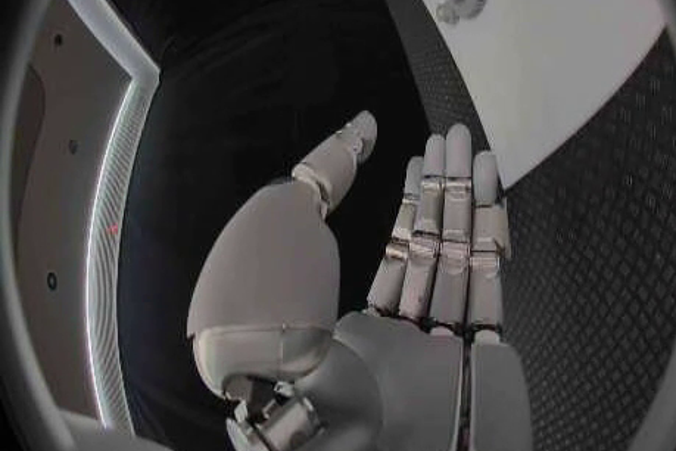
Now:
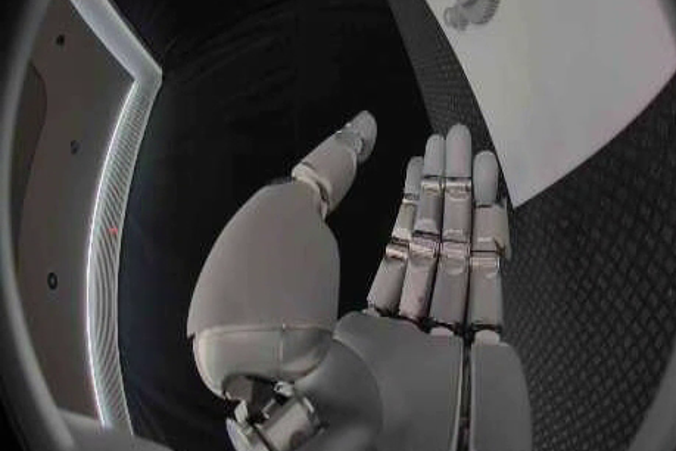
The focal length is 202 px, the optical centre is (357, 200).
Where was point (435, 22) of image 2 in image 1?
[430, 19]
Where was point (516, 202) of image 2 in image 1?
[507, 186]
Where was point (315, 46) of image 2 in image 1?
[314, 44]
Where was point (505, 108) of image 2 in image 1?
[495, 97]
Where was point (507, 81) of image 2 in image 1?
[496, 72]
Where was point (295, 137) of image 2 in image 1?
[294, 134]
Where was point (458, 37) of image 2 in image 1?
[450, 31]
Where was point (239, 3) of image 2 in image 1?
[237, 2]
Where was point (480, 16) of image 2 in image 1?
[470, 11]
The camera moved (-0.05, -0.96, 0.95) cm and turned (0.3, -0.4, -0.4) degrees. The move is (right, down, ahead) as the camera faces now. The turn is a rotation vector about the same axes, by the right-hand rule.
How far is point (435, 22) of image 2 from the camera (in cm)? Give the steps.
Same point in image 1: (430, 19)
Lens distortion: too large to triangulate
Depth ≈ 22.0 cm
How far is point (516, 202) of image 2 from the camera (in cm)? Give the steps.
Same point in image 1: (507, 186)
Lens distortion: too large to triangulate
Depth ≈ 14.5 cm
